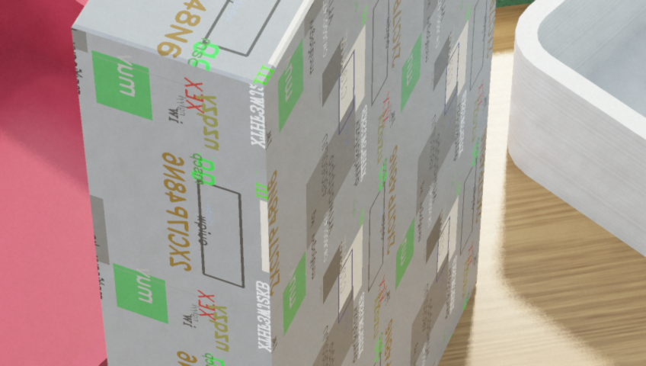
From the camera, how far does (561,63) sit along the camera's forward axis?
102.7 centimetres

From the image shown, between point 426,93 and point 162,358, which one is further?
point 426,93

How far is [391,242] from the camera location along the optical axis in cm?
88.5

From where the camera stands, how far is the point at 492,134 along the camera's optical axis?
1.088 m

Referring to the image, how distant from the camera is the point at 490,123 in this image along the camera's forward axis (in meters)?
1.092

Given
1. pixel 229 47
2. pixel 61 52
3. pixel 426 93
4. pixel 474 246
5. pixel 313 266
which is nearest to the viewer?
pixel 229 47

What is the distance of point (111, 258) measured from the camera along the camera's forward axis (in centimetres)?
77.9

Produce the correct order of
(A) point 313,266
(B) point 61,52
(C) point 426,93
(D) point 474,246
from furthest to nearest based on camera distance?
(B) point 61,52 → (D) point 474,246 → (C) point 426,93 → (A) point 313,266

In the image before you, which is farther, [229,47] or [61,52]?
[61,52]

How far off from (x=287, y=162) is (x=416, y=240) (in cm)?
18.8

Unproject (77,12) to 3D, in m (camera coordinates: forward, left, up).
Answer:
(1.072, 0.094, 0.065)

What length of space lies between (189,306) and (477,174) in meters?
0.222

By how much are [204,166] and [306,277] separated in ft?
0.251

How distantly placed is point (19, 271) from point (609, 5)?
0.818 feet

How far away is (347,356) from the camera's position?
87.5 cm

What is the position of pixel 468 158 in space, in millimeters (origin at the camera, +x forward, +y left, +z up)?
(958, -50, 8)

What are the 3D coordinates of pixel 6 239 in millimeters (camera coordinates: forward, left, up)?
(1053, 119, -21)

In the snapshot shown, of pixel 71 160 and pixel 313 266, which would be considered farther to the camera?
pixel 71 160

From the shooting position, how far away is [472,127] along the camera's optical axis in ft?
3.112

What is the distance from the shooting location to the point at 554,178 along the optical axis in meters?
1.063

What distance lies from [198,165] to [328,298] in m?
0.110

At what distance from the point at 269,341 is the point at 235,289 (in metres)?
0.022

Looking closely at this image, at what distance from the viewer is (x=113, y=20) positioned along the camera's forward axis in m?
0.707
